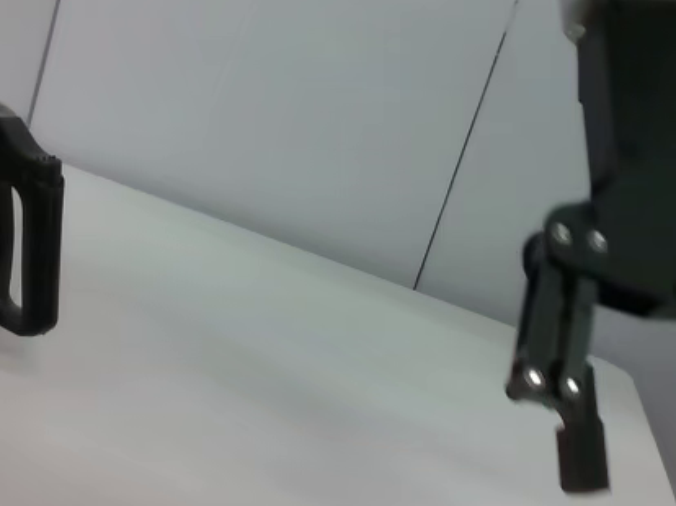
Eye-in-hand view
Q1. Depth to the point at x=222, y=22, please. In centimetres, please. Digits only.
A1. 85.4

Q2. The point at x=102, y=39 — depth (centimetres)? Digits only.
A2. 86.8

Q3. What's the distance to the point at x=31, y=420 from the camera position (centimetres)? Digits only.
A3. 46.0

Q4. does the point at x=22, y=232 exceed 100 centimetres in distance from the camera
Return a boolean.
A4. false

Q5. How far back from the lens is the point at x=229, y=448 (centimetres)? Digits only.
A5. 49.7

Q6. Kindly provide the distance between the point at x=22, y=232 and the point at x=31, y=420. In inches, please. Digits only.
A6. 4.4

